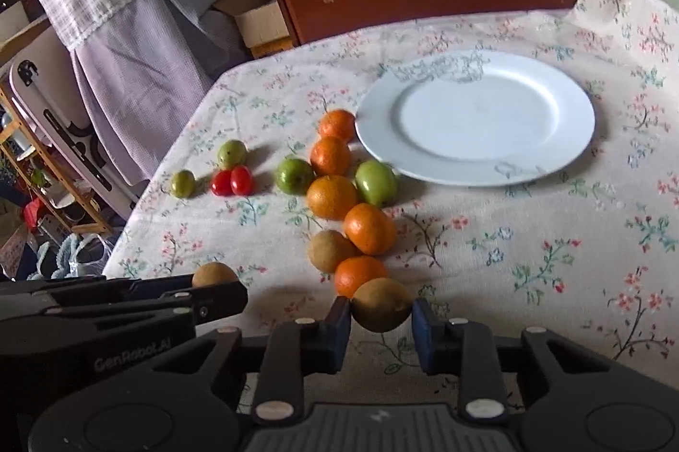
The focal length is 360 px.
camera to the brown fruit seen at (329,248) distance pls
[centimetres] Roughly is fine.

Estimated at 21 centimetres.

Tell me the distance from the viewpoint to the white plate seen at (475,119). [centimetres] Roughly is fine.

The depth is 28 centimetres.

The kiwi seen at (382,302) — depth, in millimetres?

Looks like 135 millimetres.

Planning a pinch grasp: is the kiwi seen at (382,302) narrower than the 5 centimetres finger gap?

Yes

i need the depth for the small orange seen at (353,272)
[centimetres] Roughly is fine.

It's roughly 19 centimetres from the lens.

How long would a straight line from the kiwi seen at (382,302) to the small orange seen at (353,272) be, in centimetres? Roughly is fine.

About 6 centimetres.

